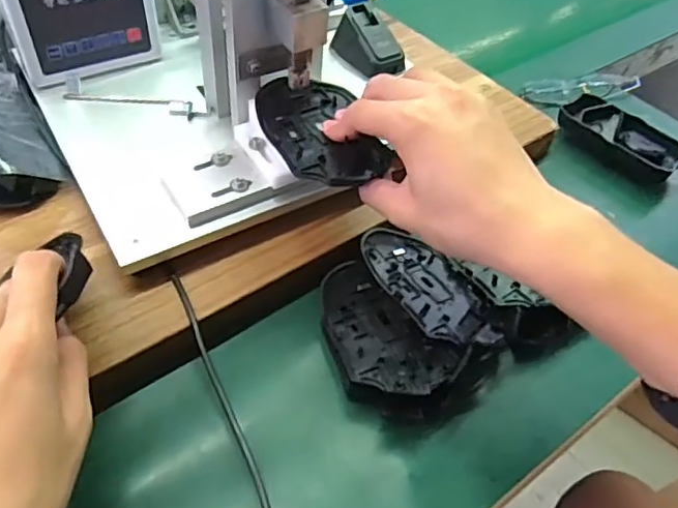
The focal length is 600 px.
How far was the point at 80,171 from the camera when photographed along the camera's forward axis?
1.354 ft

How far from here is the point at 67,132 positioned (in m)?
0.441

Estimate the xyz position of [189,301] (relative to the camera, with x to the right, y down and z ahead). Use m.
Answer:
(-0.094, 0.029, 0.374)

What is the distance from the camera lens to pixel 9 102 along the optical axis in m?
0.447

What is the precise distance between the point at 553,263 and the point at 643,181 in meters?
0.308

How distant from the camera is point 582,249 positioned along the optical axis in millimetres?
291

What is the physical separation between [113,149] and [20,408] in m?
0.240

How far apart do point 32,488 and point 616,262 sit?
27.5 cm

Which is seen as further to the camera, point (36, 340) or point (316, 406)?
point (316, 406)

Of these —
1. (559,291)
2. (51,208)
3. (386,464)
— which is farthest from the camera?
(51,208)

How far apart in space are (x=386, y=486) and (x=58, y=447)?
176 millimetres

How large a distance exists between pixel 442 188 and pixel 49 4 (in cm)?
33.0

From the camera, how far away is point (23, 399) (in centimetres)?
24.0

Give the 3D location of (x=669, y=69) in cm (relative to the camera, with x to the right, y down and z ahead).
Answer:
(64.5, -36.2, 117.8)

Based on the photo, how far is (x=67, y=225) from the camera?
42.5cm

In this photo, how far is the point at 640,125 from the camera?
0.546m

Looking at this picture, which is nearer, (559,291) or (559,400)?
(559,291)

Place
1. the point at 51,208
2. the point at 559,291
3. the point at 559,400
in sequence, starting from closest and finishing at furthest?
the point at 559,291 → the point at 559,400 → the point at 51,208

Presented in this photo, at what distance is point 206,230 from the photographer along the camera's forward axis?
389 mm

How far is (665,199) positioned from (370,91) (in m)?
0.326

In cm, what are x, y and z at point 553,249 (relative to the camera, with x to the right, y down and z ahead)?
(10.4, -0.2, 29.4)

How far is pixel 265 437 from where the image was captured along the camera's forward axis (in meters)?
0.357

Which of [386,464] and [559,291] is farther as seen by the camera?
[386,464]
